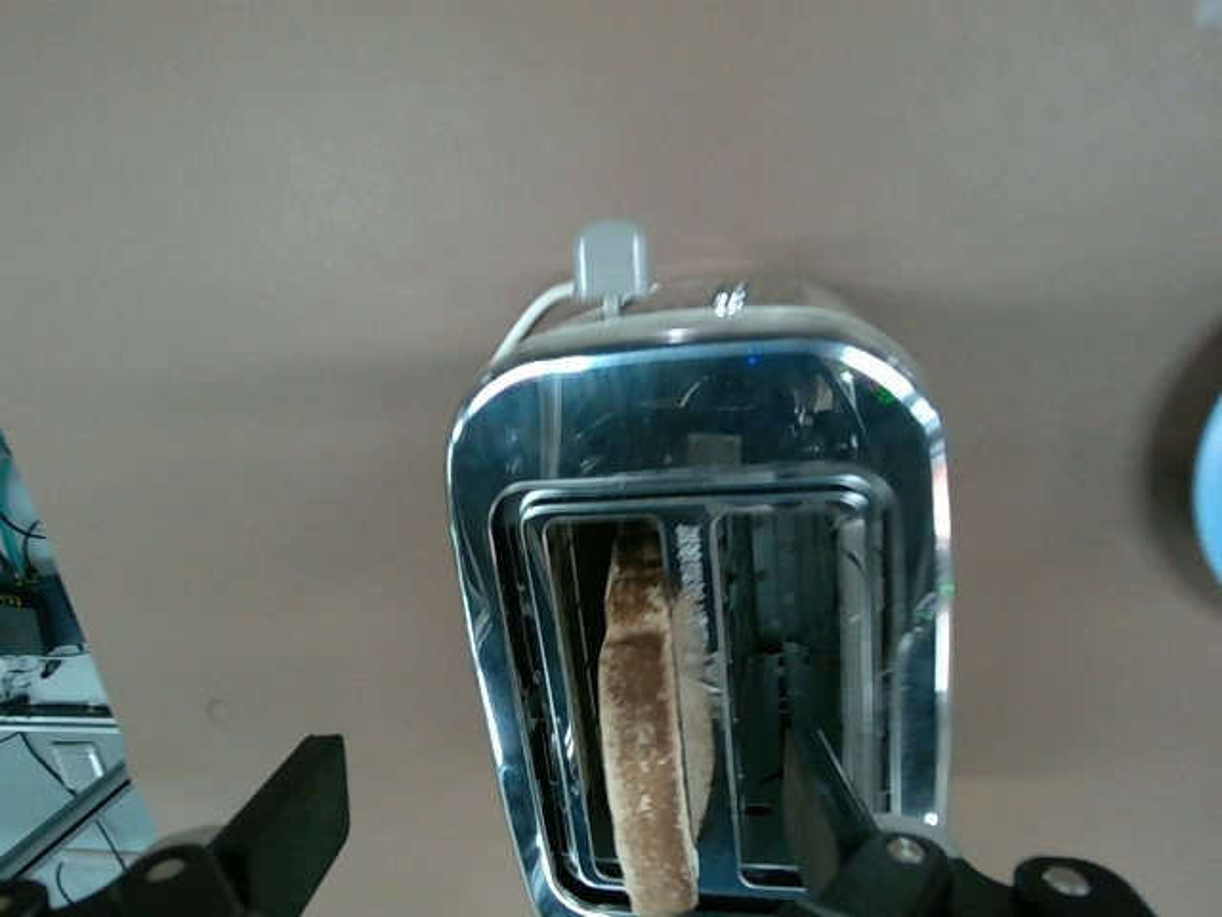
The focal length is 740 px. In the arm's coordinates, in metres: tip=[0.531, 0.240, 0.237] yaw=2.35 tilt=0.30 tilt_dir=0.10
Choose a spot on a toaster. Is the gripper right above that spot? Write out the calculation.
Toaster: pixel (697, 467)
Where the gripper would land: (622, 608)
Error right in the image ≈ 0.022 m
Error up in the image ≈ 0.043 m
Image right, in the arm's axes = (cos(yaw), sin(yaw)) = (cos(2.35), sin(2.35)) = (-0.703, 0.711)
Image up, in the arm's axes = (-sin(yaw), cos(yaw)) = (-0.711, -0.703)
Move = error right × image right + error up × image up = 0.022 × (-0.703, 0.711) + 0.043 × (-0.711, -0.703) = (-0.046, -0.015) m
Target = tip + move = (0.531, 0.240) + (-0.046, -0.015) = (0.485, 0.225) m
Length of the move = √((-0.046)² + (-0.015)²) = 0.048 m
Lined up (within 0.02 m)? 0.048 ≥ 0.02, so no
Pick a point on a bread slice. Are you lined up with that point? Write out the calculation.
Bread slice: pixel (655, 711)
Where the gripper would land: (622, 608)
Error right in the image ≈ 0.014 m
Error up in the image ≈ -0.015 m
Image right, in the arm's axes = (cos(yaw), sin(yaw)) = (cos(2.35), sin(2.35)) = (-0.703, 0.711)
Image up, in the arm's axes = (-sin(yaw), cos(yaw)) = (-0.711, -0.703)
Move = error right × image right + error up × image up = 0.014 × (-0.703, 0.711) + (-0.015) × (-0.711, -0.703) = (0.001, 0.020) m
Target = tip + move = (0.531, 0.240) + (0.001, 0.020) = (0.532, 0.260) m
Length of the move = √(0.001² + 0.020²) = 0.02002 m
Lined up (within 0.02 m)? 0.02002 ≥ 0.02, so no
